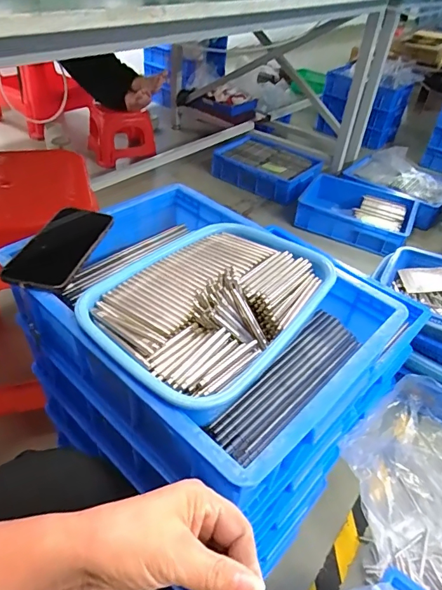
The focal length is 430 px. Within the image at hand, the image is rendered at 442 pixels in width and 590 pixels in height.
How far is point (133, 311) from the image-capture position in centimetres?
45.5

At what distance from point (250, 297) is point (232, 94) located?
6.385 feet

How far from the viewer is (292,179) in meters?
1.708

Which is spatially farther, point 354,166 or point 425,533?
point 354,166

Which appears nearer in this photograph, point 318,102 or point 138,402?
point 138,402

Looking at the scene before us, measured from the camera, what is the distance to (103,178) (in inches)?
60.89

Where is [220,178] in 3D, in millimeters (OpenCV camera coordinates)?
(-1, -501, 1840)

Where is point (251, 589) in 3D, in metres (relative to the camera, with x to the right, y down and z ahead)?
(0.018, 0.174, 0.251)

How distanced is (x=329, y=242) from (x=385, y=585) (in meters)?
1.140

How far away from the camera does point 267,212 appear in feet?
5.521

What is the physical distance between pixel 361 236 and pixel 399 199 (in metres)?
0.297

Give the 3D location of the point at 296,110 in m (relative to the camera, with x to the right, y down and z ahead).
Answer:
(0.419, -1.024, 2.370)

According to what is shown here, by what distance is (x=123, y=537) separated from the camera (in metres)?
0.260

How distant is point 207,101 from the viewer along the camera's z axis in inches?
84.51

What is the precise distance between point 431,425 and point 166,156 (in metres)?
1.312

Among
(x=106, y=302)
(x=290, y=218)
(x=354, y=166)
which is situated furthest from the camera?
(x=354, y=166)

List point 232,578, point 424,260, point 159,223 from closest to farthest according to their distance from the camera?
point 232,578 < point 159,223 < point 424,260

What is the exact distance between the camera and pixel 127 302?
0.466 m

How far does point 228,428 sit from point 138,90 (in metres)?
1.624

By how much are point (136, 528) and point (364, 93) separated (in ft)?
6.083

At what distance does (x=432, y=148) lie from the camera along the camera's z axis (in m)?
2.100

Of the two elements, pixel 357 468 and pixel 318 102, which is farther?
pixel 318 102

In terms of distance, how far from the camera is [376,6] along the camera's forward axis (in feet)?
4.872
